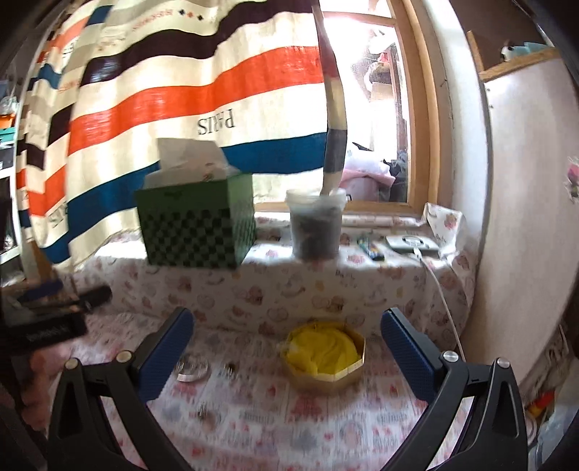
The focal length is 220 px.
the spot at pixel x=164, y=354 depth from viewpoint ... 70 millimeters
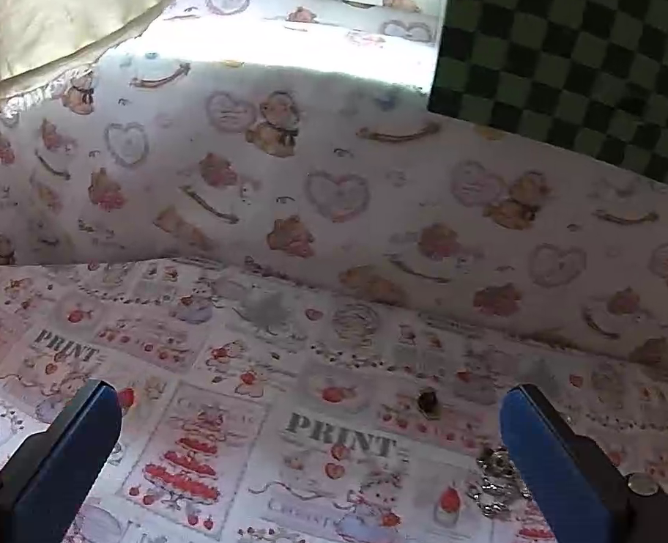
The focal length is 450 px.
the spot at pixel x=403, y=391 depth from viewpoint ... 238 millimeters
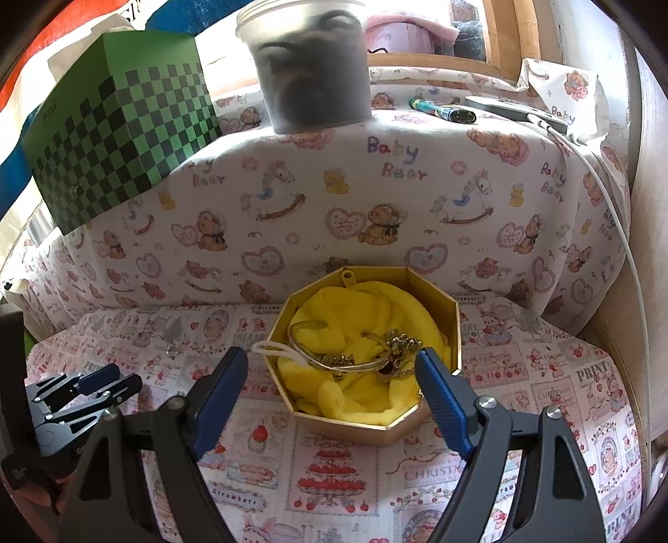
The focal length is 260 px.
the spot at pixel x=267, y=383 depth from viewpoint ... 179 millimeters
